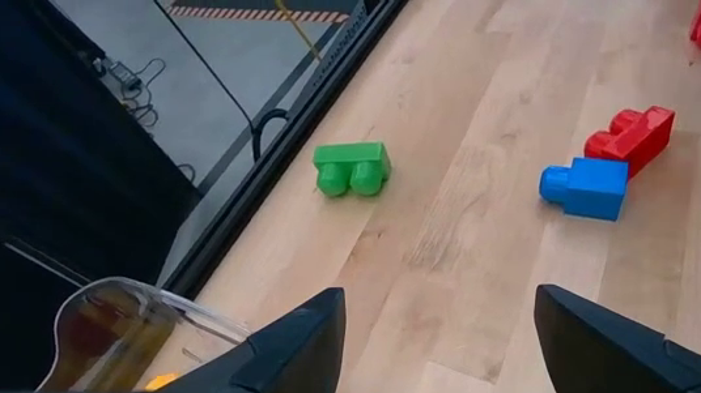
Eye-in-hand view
Question: If a sideways scanning beam hits the long red block seen at [637, 139] after the green block seen at [352, 163], is it travelling toward the right or left?
Answer: right

Question: To reach the green block seen at [352, 163] starting at the long red block seen at [637, 139], which would be the wrong way to move in the image, left or right?
Answer: right

